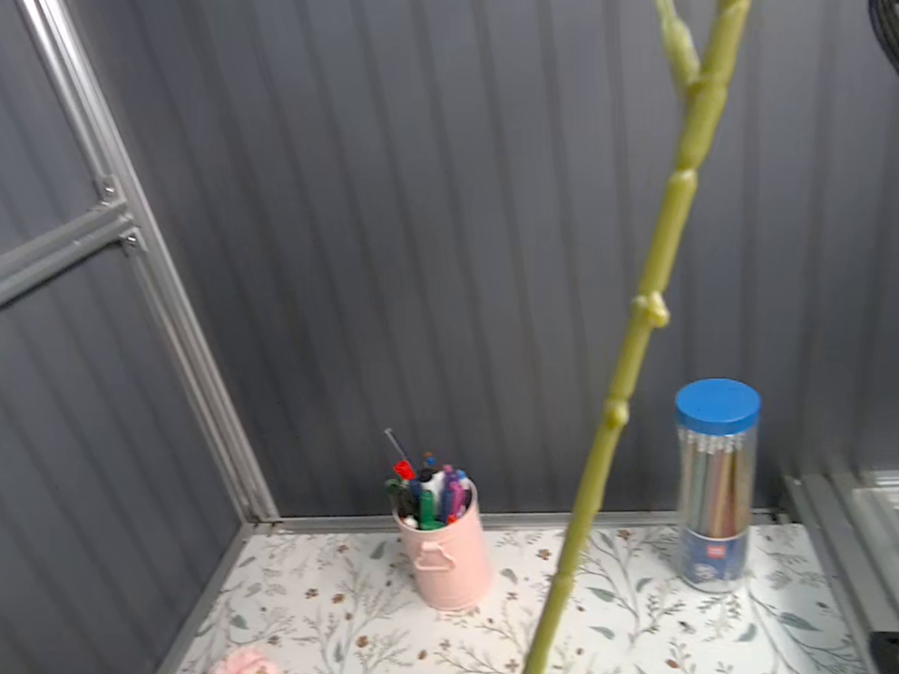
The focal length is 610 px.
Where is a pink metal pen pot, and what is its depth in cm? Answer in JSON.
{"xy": [446, 551], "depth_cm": 65.0}
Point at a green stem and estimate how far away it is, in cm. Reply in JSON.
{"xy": [730, 30], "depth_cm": 8.4}
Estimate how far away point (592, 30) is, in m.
0.558
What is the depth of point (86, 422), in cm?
67.4
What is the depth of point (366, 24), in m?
0.600
